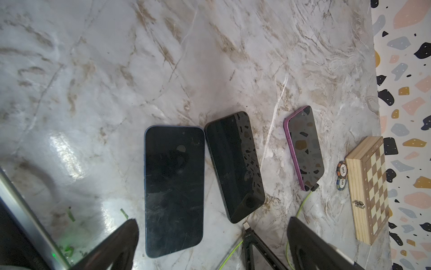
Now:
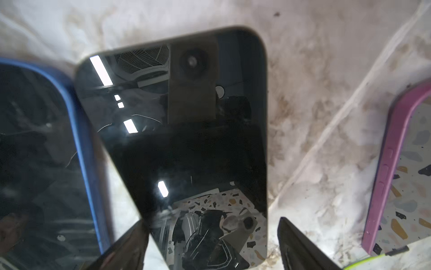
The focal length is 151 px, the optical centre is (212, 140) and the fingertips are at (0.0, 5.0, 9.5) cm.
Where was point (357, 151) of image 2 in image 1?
[280, 142]
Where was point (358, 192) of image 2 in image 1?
[288, 159]
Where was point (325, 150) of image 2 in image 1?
[270, 143]
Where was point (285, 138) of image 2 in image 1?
[257, 140]
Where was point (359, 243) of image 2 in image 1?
[300, 187]
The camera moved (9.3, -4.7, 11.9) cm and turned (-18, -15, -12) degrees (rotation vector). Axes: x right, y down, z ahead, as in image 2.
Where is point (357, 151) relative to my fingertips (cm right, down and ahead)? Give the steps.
Same point in image 1: (280, 142)
Lens distortion: small
Without the rotation = (280, 142) rotated by (18, 15, 12) degrees = (342, 112)
Shift in y = 112 - 151 = -39 px
Pixels from centre = 112 - 140 = -28 px
Depth = (focal length · move down - pixels from centre · move ahead) / shift = (151 · (-4.7) - (-28) · 11.9) / (-39) = (-709.7 - (-333.2)) / (-39) = -376.5 / (-39) = 9.7 cm
Right of the camera = (x - centre x) · depth / focal length = (357 - 212) · 9.7 / 151 = 9.3 cm
Down from the camera = (y - centre y) · depth / focal length = (151 - 140) · 9.7 / 151 = 0.7 cm
From the fingertips = (right, down, depth) - fingertips = (9.3, 0.7, 9.7) - (0.0, 5.0, 9.5) = (9.3, -4.3, 0.2) cm
Between the fingers? no
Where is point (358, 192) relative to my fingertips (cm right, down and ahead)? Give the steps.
Same point in image 1: (288, 159)
Lens distortion: small
Without the rotation = (288, 159) rotated by (18, 15, 12) degrees = (344, 133)
Shift in y = 133 - 192 = -59 px
Pixels from centre = 133 - 140 = -7 px
Depth = (focal length · move down - pixels from centre · move ahead) / shift = (151 · (-4.7) - (-7) · 11.9) / (-59) = (-709.7 - (-83.3)) / (-59) = -626.4 / (-59) = 10.6 cm
Right of the camera ≈ 10.3 cm
Down from the camera ≈ 3.4 cm
From the fingertips = (right, down, depth) - fingertips = (10.3, 3.4, 10.6) - (0.0, 5.0, 9.5) = (10.3, -1.6, 1.1) cm
Between the fingers? no
